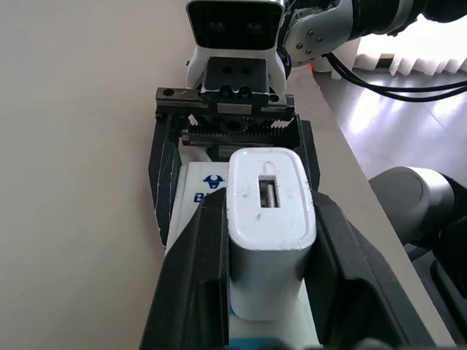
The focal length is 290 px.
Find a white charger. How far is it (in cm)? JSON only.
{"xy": [270, 233], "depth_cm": 7.2}
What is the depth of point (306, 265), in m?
0.076
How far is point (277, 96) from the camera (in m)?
0.168
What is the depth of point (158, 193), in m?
0.147
